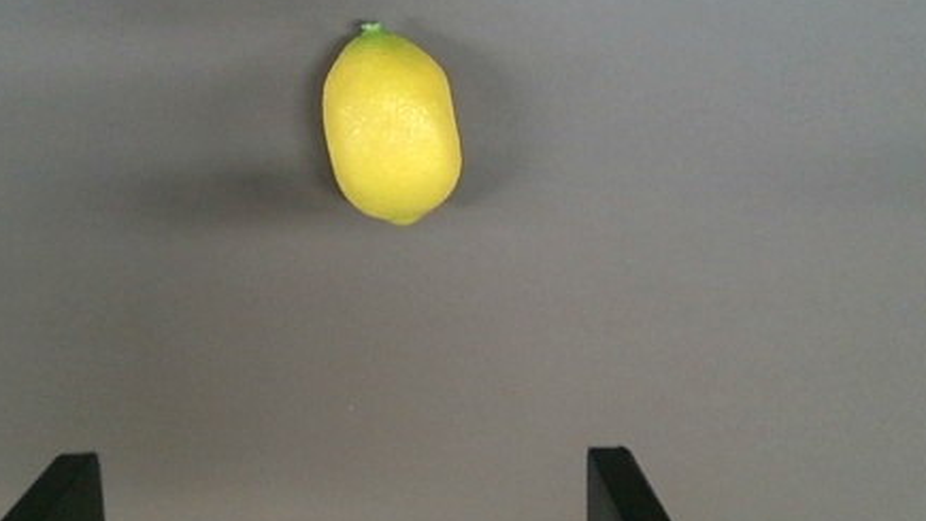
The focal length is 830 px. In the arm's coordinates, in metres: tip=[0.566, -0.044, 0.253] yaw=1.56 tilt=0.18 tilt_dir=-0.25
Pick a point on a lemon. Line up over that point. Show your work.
Lemon: pixel (392, 141)
Going straight down, the gripper lands at: (391, 161)
Offset right in the image: about 0.001 m
Offset up in the image: about 0.009 m
Image right, in the arm's axes = (cos(yaw), sin(yaw)) = (cos(1.56), sin(1.56)) = (0.011, 1.000)
Image up, in the arm's axes = (-sin(yaw), cos(yaw)) = (-1.000, 0.011)
Move = offset right * image right + offset up * image up = 0.001 * (0.011, 1.000) + 0.009 * (-1.000, 0.011) = (-0.009, 0.001) m
New position = tip + move = (0.566, -0.044) + (-0.009, 0.001) = (0.557, -0.043) m
Distance to move = sqrt((-0.009)^2 + 0.001^2) = 0.009 m
Lined up before the move (within 0.02 m)? 0.009 < 0.02, so yes
